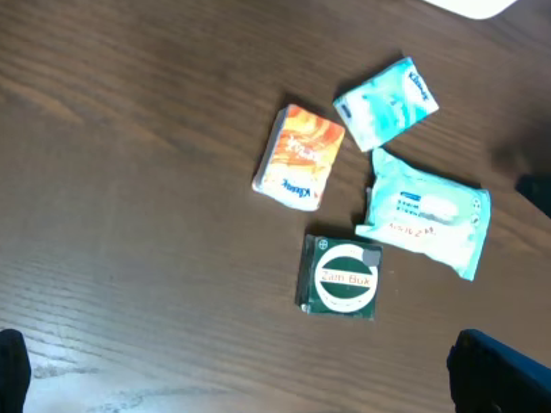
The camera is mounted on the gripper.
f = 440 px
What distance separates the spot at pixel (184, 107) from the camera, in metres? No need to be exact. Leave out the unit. 0.35
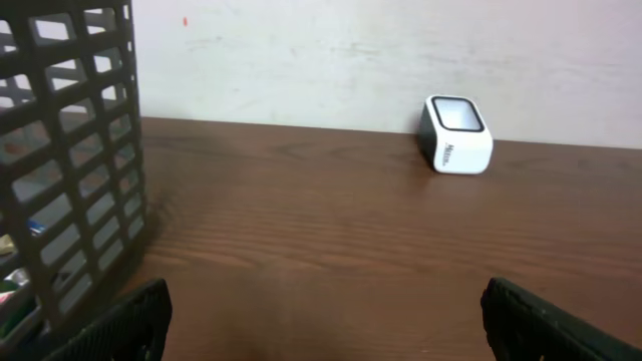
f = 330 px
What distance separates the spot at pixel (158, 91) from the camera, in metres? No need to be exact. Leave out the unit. 0.56
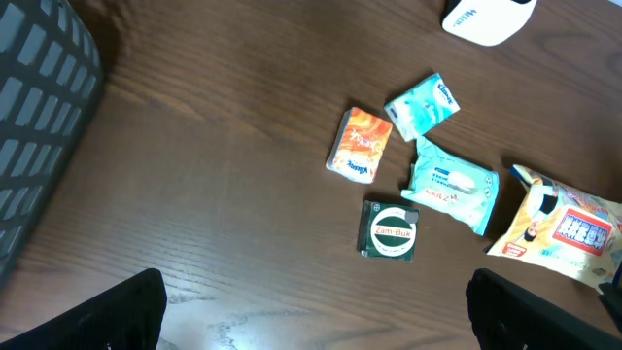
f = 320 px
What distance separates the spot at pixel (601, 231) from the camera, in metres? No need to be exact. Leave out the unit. 0.40
